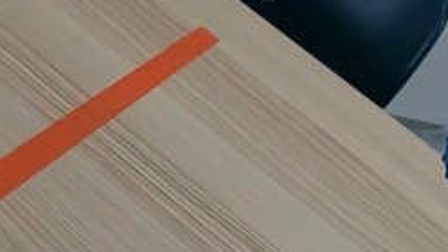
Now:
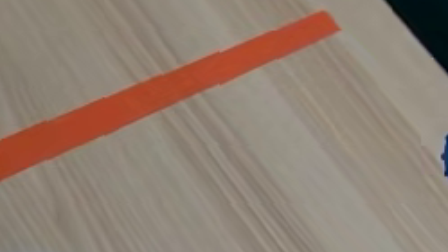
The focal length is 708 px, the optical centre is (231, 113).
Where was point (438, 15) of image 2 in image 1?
[294, 12]
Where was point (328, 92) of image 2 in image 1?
[222, 96]
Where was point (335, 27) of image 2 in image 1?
[214, 39]
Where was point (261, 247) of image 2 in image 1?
[200, 240]
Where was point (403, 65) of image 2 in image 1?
[279, 61]
